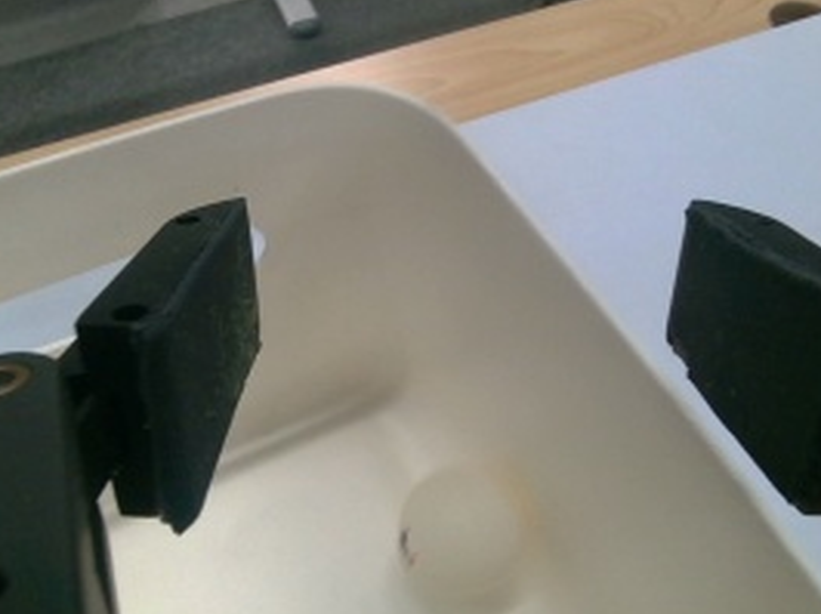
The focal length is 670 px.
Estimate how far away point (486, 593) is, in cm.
23.4
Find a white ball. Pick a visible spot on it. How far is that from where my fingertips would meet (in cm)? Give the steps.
Where the fingertips would meet: at (451, 276), depth: about 10.8 cm
White ball: at (461, 541), depth: about 24.2 cm
Ahead = object depth - fingertip depth = 24.2 - 10.8 = 13.4 cm
Right of the fingertips: about 0.9 cm
Down from the fingertips: about 9.0 cm
Straight-line distance = sqrt(ahead^2 + right^2 + down^2) = sqrt(13.4^2 + 0.9^2 + 9.0^2) = 16.2 cm
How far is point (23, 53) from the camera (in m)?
1.443
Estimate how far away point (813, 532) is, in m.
0.251
